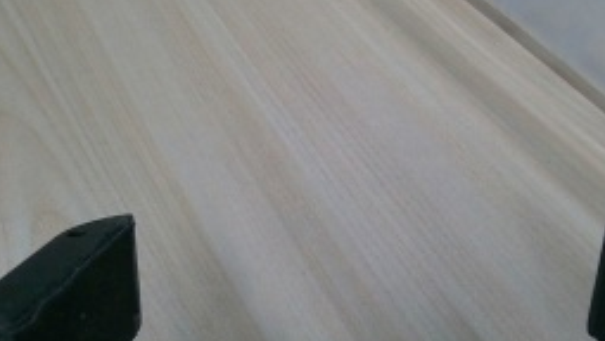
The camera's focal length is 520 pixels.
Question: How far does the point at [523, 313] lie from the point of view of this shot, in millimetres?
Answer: 124

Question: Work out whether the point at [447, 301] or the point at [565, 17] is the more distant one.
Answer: point at [565, 17]

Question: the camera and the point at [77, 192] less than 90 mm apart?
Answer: no

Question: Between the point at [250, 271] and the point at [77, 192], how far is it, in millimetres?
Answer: 58

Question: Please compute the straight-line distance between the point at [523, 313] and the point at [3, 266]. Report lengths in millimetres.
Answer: 136

